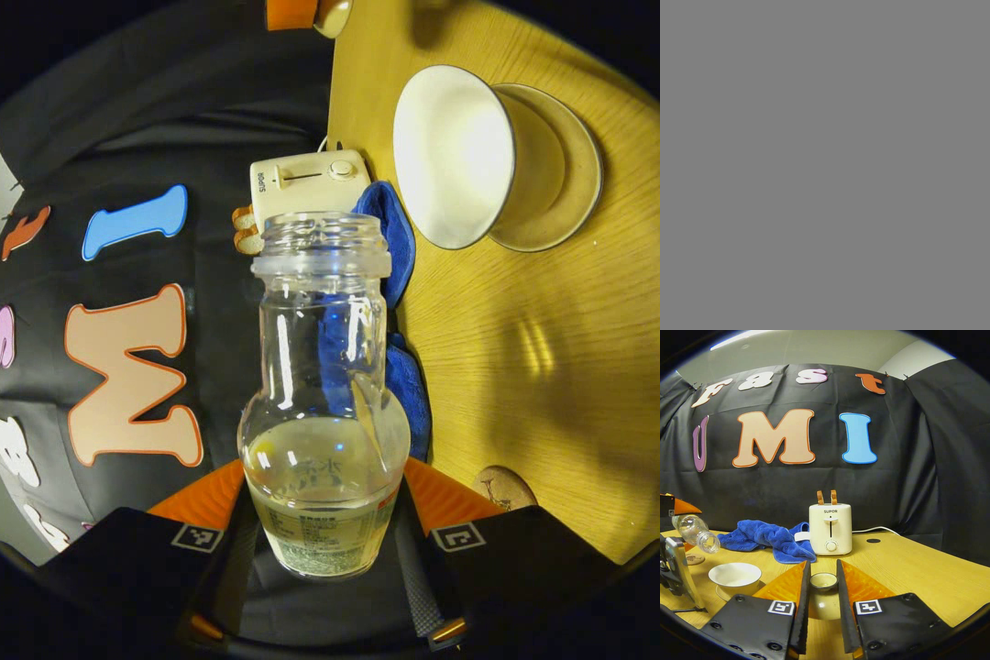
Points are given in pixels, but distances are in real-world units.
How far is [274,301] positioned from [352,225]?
0.03 meters

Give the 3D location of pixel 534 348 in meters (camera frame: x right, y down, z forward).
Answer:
(0.116, 0.011, 0.137)

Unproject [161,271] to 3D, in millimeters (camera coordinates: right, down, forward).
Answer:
(-334, -135, 505)

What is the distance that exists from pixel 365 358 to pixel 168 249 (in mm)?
588

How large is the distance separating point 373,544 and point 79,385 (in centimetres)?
61.4

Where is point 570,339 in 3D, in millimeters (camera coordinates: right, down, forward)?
(118, 5, 108)

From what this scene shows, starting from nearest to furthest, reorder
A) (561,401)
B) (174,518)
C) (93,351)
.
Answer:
(174,518) → (561,401) → (93,351)

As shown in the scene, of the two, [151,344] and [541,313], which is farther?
[151,344]

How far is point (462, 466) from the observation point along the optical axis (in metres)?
0.23

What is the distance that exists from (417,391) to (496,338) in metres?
0.14

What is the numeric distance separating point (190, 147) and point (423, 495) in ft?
3.02

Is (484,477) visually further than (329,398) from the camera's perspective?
Yes

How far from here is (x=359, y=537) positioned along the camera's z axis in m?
0.08

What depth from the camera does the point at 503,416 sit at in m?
0.17

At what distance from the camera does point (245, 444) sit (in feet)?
0.27

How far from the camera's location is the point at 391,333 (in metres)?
0.34

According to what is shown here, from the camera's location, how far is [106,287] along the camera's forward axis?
47.9 centimetres

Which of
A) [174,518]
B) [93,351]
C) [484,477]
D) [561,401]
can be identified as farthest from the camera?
[93,351]

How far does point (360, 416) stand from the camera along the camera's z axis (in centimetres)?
8.1

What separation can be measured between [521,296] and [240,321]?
44.4 centimetres

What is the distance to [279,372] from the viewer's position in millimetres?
82

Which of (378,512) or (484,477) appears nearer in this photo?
(378,512)

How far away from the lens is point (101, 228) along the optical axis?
51.5 cm
